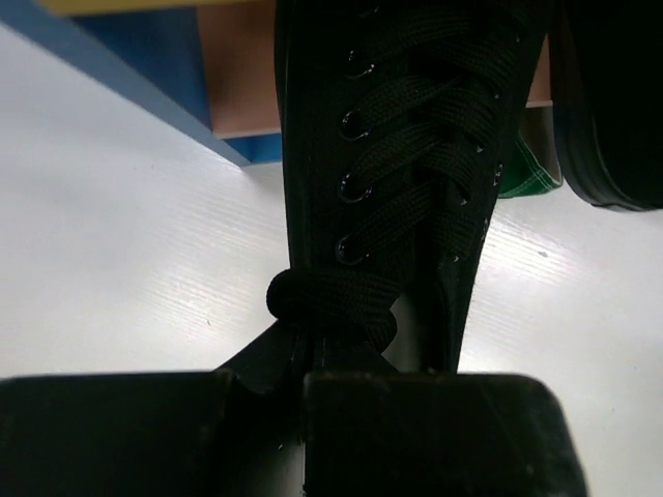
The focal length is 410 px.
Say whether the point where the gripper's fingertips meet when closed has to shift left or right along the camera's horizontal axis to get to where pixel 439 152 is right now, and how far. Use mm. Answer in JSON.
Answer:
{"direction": "right", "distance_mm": 38}

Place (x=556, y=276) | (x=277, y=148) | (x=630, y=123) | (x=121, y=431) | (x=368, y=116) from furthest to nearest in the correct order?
(x=556, y=276) > (x=277, y=148) > (x=630, y=123) > (x=368, y=116) > (x=121, y=431)

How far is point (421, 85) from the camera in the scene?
120mm

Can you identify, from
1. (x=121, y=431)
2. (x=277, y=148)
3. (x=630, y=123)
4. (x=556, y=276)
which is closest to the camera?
(x=121, y=431)

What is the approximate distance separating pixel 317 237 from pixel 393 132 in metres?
0.038

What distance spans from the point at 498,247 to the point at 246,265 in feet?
0.713

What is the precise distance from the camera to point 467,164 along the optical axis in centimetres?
12.8

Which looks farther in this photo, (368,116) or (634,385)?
(634,385)

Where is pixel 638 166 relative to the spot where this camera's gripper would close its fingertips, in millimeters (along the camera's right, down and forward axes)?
(133, -53, 18)

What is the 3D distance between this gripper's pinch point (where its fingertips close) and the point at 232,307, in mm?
210

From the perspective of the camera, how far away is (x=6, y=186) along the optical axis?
1.052 ft

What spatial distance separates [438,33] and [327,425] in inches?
4.83

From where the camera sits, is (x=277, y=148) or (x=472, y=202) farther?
(x=277, y=148)

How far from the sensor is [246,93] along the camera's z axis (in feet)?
0.623

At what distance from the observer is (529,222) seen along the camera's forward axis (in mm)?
350

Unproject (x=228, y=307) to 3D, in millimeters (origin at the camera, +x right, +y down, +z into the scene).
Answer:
(-89, 44, 342)

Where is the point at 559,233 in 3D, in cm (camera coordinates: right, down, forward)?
(19.7, -1.8, 35.2)

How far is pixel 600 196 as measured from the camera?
0.605ft

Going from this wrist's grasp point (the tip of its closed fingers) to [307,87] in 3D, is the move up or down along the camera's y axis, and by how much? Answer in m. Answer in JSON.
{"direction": "up", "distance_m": 0.064}

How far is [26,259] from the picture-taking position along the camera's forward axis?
0.327 meters

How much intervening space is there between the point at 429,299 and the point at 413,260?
15 mm

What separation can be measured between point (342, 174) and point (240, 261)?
0.238 metres

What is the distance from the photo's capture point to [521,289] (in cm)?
35.6

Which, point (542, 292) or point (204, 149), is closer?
point (204, 149)

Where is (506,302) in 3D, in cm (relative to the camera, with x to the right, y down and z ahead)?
(15.1, 4.3, 35.6)

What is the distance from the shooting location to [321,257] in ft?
0.378

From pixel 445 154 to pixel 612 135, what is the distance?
0.096 metres
